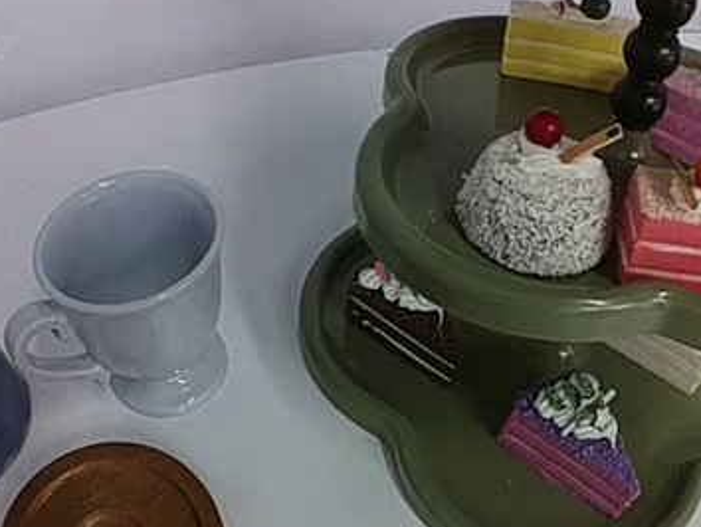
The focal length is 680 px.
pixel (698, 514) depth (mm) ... 290
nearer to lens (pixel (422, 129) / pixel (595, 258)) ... pixel (595, 258)
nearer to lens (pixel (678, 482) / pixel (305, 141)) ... pixel (678, 482)
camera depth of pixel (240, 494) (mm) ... 301
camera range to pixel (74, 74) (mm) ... 539
